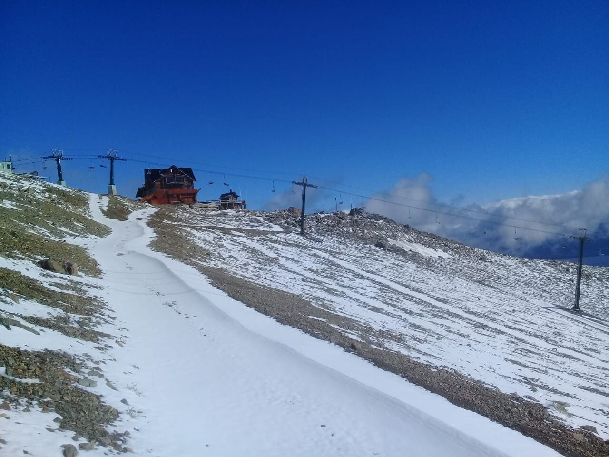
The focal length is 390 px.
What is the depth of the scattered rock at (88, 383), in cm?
760.9
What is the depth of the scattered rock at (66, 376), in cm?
743.0
